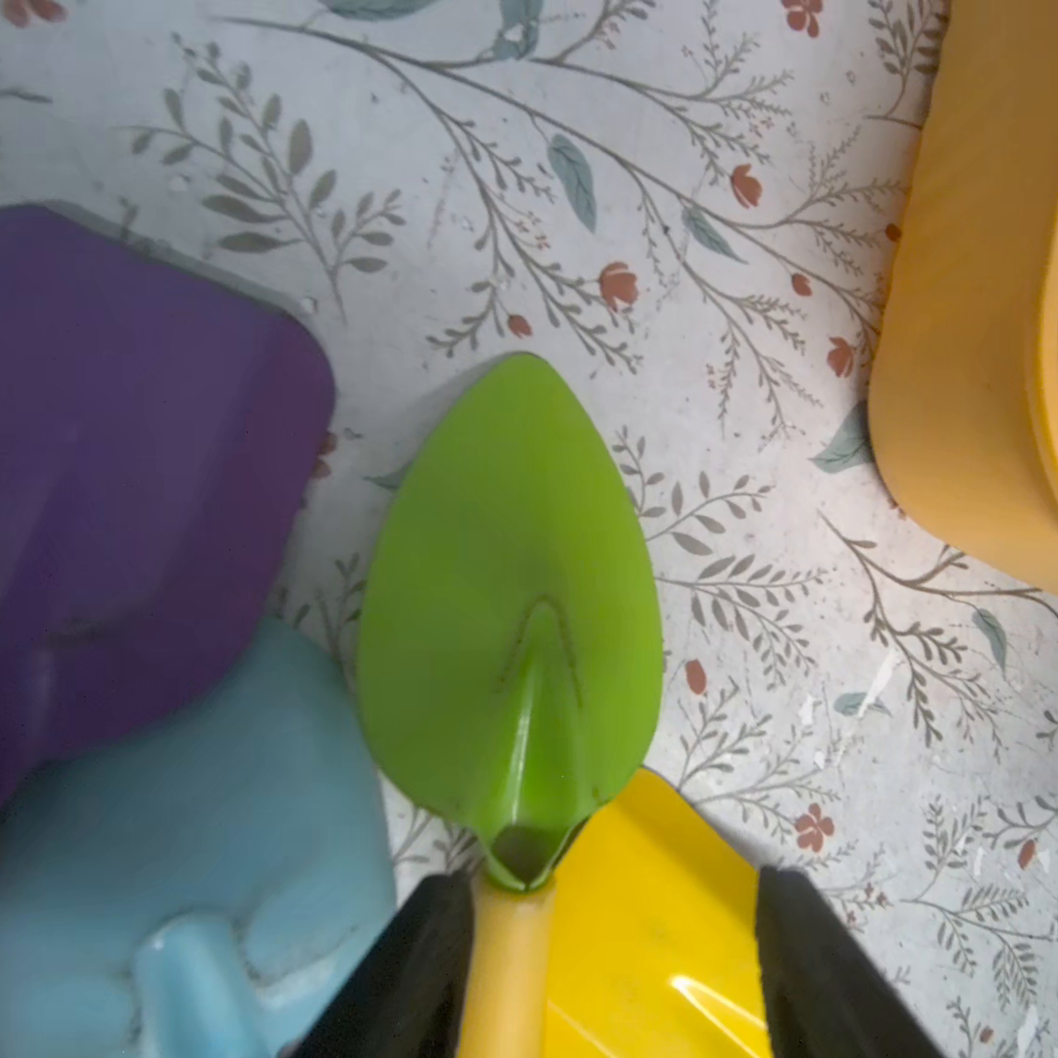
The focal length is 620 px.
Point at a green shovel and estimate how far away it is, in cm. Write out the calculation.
Pixel: (511, 616)
Opposite edges: (363, 730), (652, 730)
Span in pixels = 652 - 363 = 289 px
Actual span: about 6.4 cm
Depth = focal length * actual span / span in pixels = 620 * 6.4 / 289 = 13.7 cm
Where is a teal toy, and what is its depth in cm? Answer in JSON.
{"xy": [192, 900], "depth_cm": 11.4}
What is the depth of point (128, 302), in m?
0.12
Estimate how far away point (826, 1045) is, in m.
0.07
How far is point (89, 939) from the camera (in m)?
0.11
